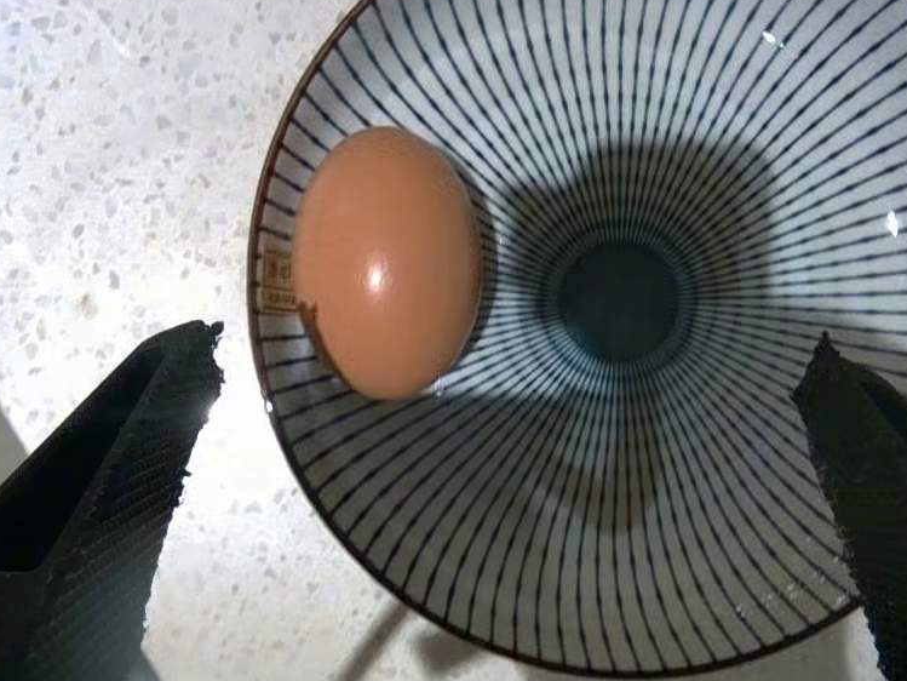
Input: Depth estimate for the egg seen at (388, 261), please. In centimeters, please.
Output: I'd say 14.4 cm.
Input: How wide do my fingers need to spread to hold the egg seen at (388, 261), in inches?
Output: Best guess: 1.5 in.
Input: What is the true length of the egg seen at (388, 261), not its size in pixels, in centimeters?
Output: Estimated 5.4 cm.
